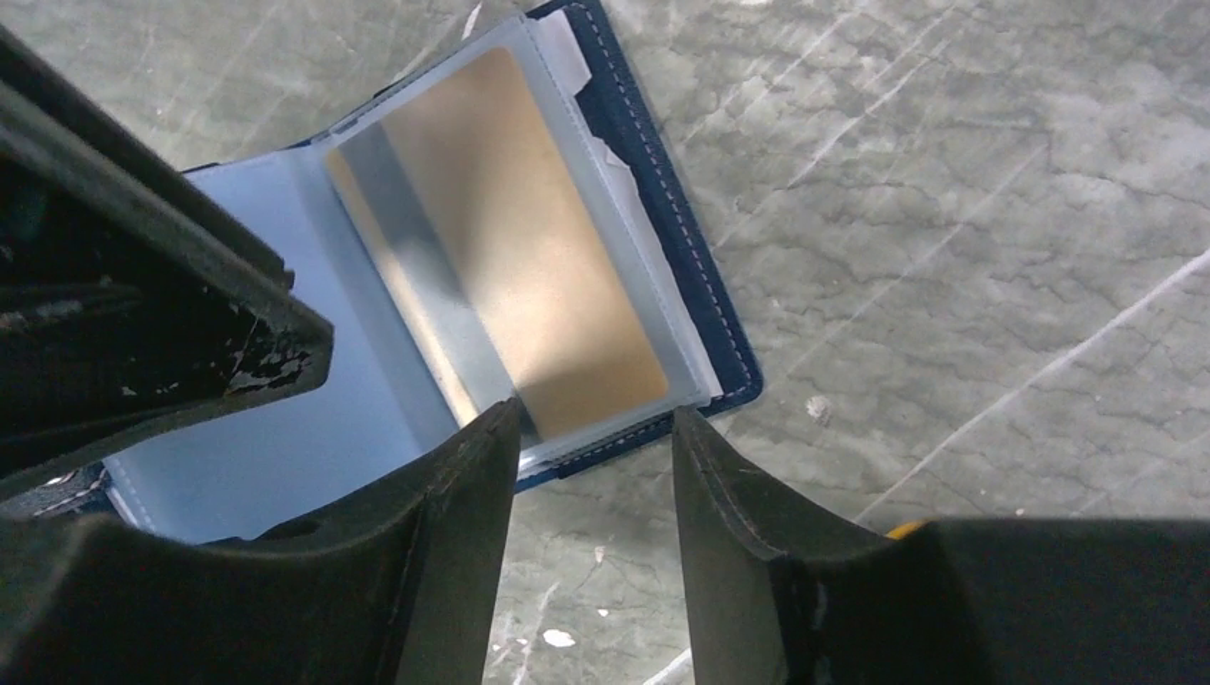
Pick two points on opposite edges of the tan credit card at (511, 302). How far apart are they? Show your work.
True size ~ 8.8 cm
Endpoints: (414, 99), (572, 430)
Size in the image = sqrt((572 - 414)**2 + (430 - 99)**2) = 367 px
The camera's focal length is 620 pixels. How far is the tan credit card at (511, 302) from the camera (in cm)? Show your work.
Depth = focal length * true size / size in the image = 620 * 8.8 / 367 = 14.9 cm
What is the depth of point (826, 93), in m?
0.141
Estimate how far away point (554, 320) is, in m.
0.151
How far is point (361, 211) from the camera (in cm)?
15.5
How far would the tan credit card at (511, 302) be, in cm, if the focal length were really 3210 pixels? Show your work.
Depth = focal length * true size / size in the image = 3210 * 8.8 / 367 = 77.0 cm
